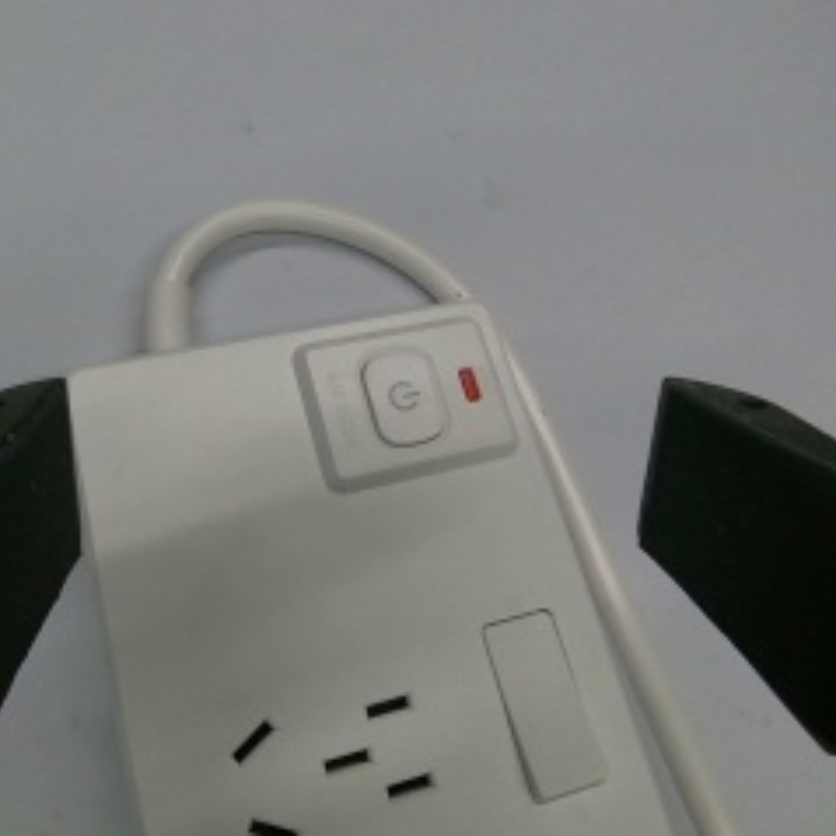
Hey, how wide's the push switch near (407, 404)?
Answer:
1.4 cm.
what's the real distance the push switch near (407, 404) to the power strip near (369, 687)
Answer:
5.1 cm.
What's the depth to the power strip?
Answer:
12.7 cm.
